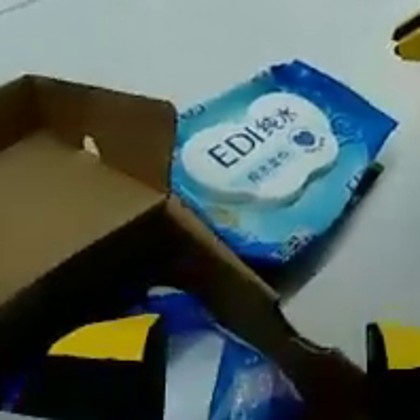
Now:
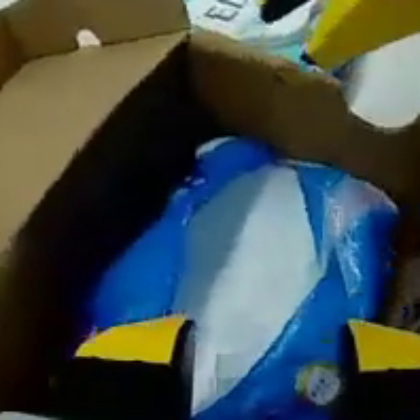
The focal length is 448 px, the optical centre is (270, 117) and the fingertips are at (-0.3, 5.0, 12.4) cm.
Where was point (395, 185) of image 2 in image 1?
[304, 384]
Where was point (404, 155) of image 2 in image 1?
[312, 371]
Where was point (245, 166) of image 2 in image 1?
[183, 322]
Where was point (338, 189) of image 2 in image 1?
[254, 370]
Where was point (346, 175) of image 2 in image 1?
[267, 361]
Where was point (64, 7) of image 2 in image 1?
[81, 108]
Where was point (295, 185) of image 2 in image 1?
[218, 355]
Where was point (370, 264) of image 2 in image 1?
out of view
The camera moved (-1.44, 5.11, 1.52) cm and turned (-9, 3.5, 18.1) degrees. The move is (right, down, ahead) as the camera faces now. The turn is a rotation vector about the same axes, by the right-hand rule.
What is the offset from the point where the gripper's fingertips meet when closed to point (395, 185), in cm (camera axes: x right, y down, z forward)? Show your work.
Same point in image 1: (304, 384)
Lens distortion: too large to triangulate
Depth ~ 16.9 cm
Right of the camera ~ 4.9 cm
Down from the camera ~ 2.7 cm
Offset = (right, down, depth) - fingertips = (4.9, 2.7, 16.9) - (-0.3, 5.0, 12.4) = (5.2, -2.3, 4.5) cm
If I closed now, would that point be between the fingertips? no
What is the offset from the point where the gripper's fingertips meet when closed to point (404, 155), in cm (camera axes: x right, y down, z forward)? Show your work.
Same point in image 1: (312, 371)
Lens distortion: too large to triangulate
Depth ~ 15.8 cm
Right of the camera ~ 4.9 cm
Down from the camera ~ 1.4 cm
Offset = (right, down, depth) - fingertips = (4.9, 1.4, 15.8) - (-0.3, 5.0, 12.4) = (5.2, -3.6, 3.4) cm
If I closed now, would that point be between the fingertips? no
